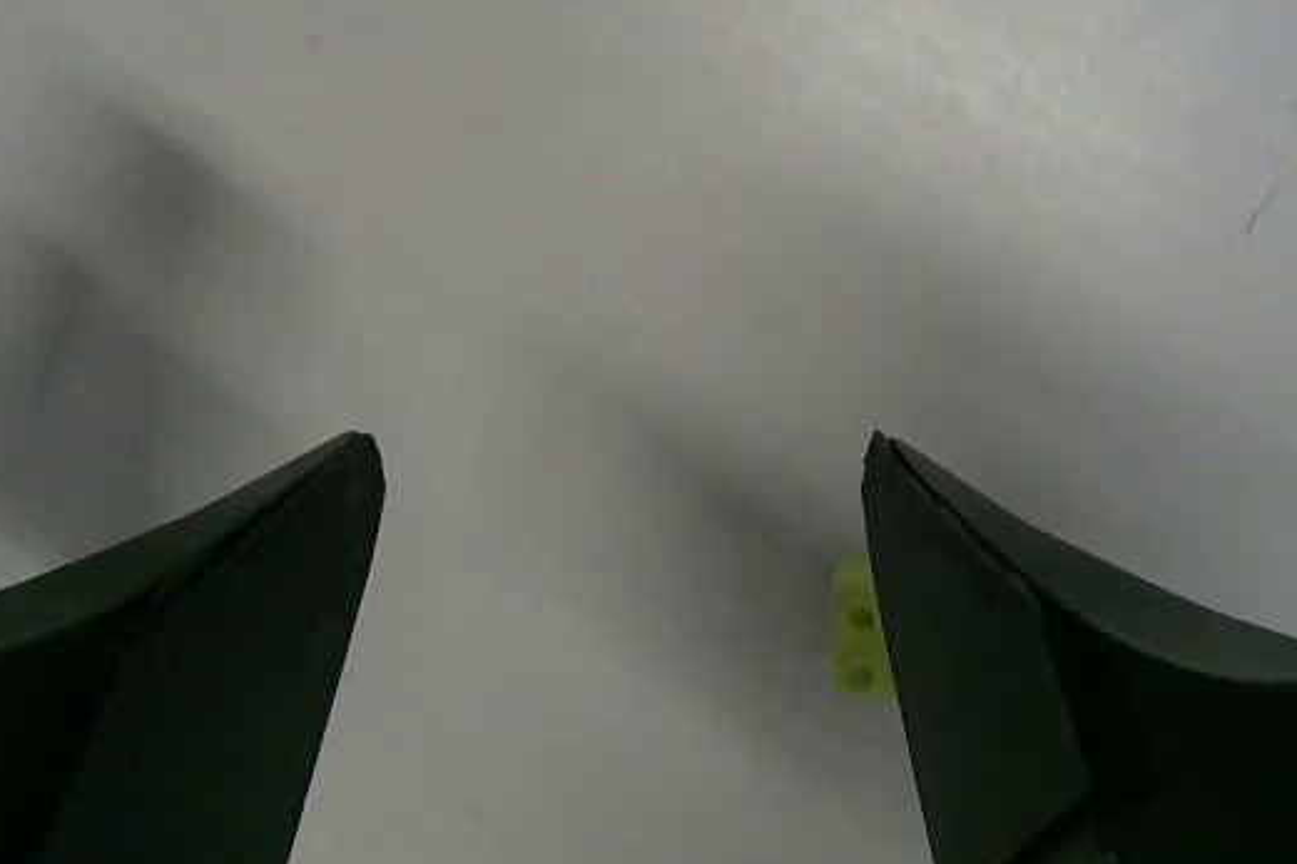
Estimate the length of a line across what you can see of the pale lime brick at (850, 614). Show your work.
Real span ≈ 3.4 cm
Opposite edges: (839, 561), (867, 695)
Span in the image = √((867 - 839)² + (695 - 561)²) = 137 px
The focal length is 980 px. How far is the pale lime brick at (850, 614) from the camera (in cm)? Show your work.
Distance from the camera = focal length × real span / span in the image = 980 × 3.4 / 137 = 24.3 cm
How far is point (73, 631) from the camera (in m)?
0.075
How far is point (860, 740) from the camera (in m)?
0.272
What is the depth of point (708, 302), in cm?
26.7
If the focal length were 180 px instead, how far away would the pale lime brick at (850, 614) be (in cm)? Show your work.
Distance from the camera = focal length × real span / span in the image = 180 × 3.4 / 137 = 4.5 cm
